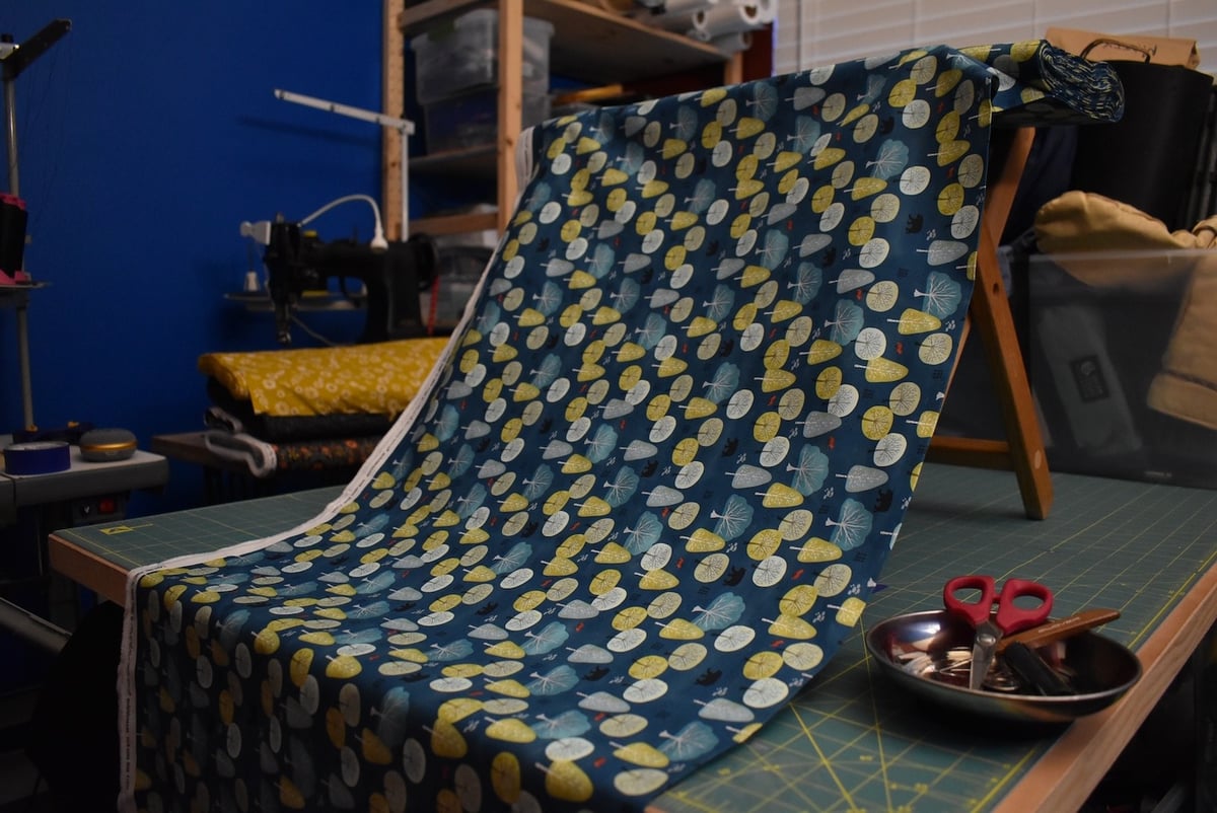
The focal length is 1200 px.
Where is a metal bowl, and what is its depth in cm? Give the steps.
Pixel: (1002, 697)
Edges: (868, 649), (1128, 687)
Size in the image = sqrt((1128 - 868)**2 + (687 - 649)**2) = 263 px
True size ~ 14.9 cm
Distance from the camera = focal length * true size / size in the image = 1200 * 14.9 / 263 = 68.0 cm
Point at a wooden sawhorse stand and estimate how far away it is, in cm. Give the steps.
Pixel: (1002, 353)
Edges: (1012, 134), (1030, 517)
Size in the image = sqrt((1030 - 1012)**2 + (517 - 134)**2) = 383 px
True size ~ 30.5 cm
Distance from the camera = focal length * true size / size in the image = 1200 * 30.5 / 383 = 95.6 cm
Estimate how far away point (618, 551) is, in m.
0.812
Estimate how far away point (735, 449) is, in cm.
83.3
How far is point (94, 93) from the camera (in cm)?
140.7
